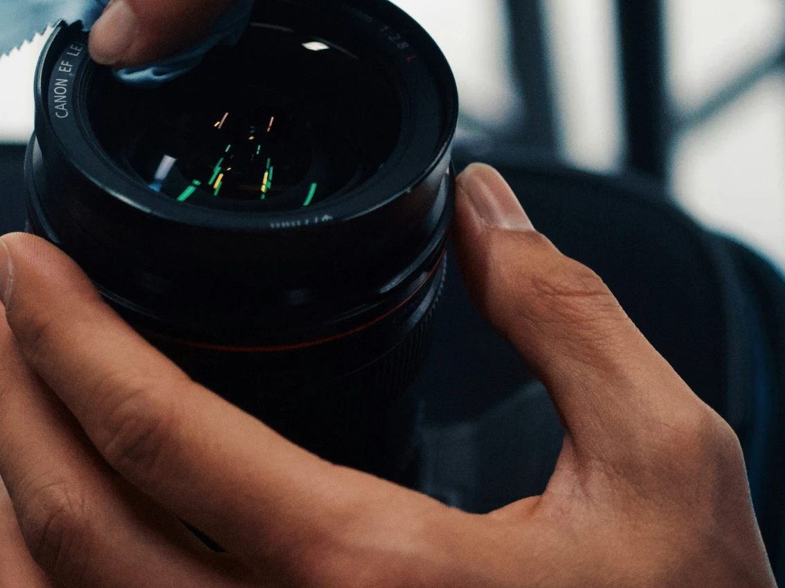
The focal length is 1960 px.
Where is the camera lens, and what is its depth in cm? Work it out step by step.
Pixel: (266, 209)
Endpoints: (64, 25), (409, 462)
Apparent span = √((409 - 64)² + (462 - 25)²) = 557 px
Actual span ≈ 10.4 cm
Depth = focal length · actual span / apparent span = 1960 · 10.4 / 557 = 36.6 cm
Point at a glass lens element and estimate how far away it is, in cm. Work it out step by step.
Pixel: (255, 124)
Endpoints: (98, 133), (399, 112)
Apparent span = √((399 - 98)² + (133 - 112)²) = 302 px
Actual span ≈ 6.1 cm
Depth = focal length · actual span / apparent span = 1960 · 6.1 / 302 = 39.6 cm
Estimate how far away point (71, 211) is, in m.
0.358
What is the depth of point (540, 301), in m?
0.372
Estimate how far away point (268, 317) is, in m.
0.350
